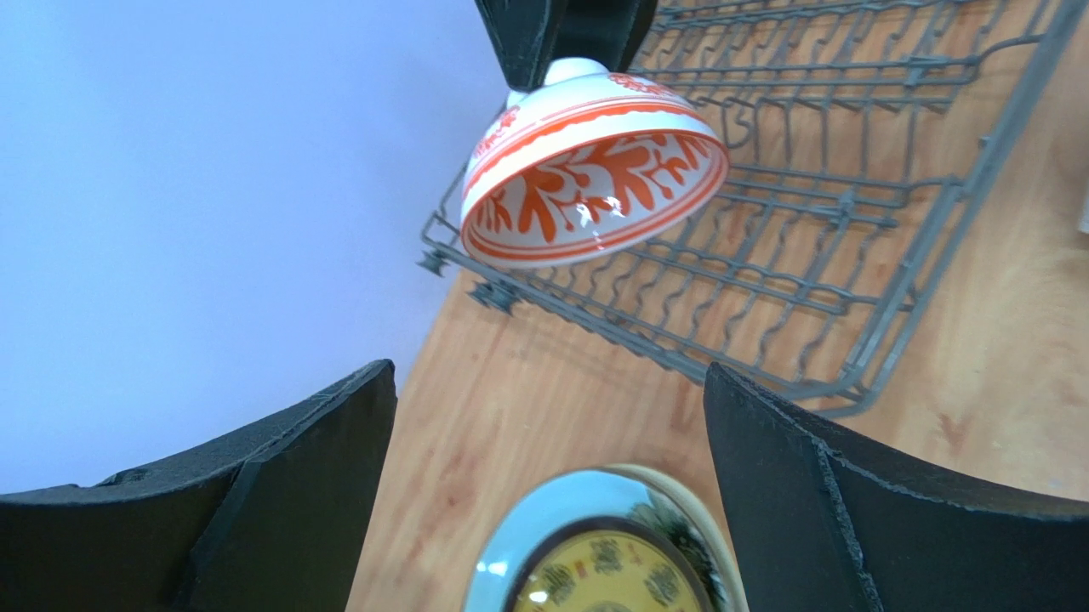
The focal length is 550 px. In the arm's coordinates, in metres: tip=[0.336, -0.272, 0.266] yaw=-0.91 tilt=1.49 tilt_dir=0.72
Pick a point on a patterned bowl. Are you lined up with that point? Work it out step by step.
Patterned bowl: at (595, 178)
Going straight down, the gripper lands at: (819, 542)
Gap right in the image ≈ -0.015 m
Gap up in the image ≈ 0.137 m
Image right, in the arm's axes = (cos(yaw), sin(yaw)) = (cos(-0.91), sin(-0.91)) = (0.614, -0.790)
Image up, in the arm's axes = (-sin(yaw), cos(yaw)) = (0.790, 0.614)
Move = gap right × image right + gap up × image up = -0.015 × (0.614, -0.790) + 0.137 × (0.790, 0.614) = (0.099, 0.096) m
New position = tip + move = (0.336, -0.272) + (0.099, 0.096) = (0.435, -0.176) m
Distance to move = √(0.099² + 0.096²) = 0.138 m
Lined up (within 0.02 m)? 0.138 ≥ 0.02, so no
